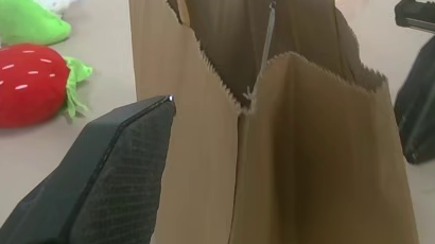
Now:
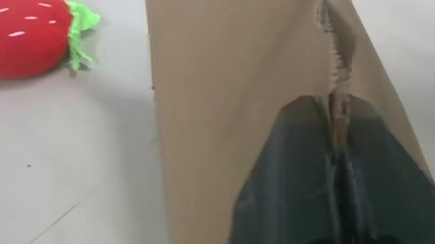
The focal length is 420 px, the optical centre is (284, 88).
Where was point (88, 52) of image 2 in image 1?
[83, 101]
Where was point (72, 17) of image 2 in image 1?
[69, 70]
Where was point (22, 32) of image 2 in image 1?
[26, 85]
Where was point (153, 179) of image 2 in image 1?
hidden
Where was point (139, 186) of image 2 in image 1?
hidden
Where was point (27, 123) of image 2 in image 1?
[29, 165]
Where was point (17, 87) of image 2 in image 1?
[19, 134]
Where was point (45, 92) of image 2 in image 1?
[44, 138]
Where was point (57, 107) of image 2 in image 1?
[57, 150]
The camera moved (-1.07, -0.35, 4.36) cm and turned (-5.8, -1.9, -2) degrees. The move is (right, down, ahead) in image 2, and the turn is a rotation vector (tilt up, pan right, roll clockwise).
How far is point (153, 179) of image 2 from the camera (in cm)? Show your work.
In image 1: hidden, so can't triangulate
Estimated depth ~ 22.1 cm
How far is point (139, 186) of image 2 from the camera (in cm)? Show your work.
In image 1: hidden, so can't triangulate
Estimated depth ~ 21.8 cm
